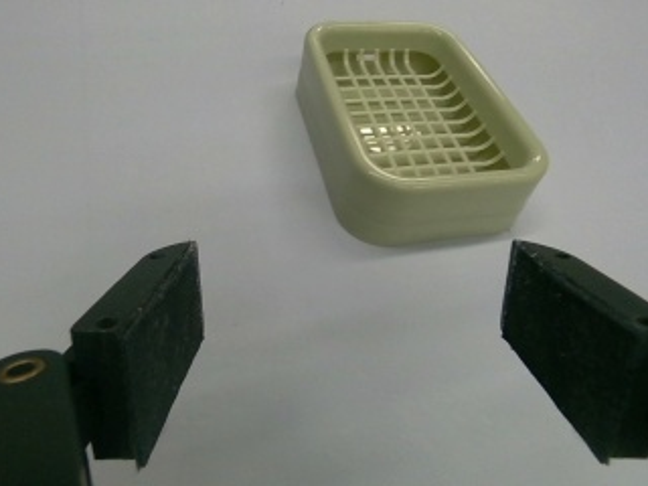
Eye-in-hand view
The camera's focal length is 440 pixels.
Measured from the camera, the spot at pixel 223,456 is 5 inches away.
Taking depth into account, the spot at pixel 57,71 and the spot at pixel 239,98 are 4 inches apart.
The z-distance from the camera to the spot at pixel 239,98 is 9 inches.
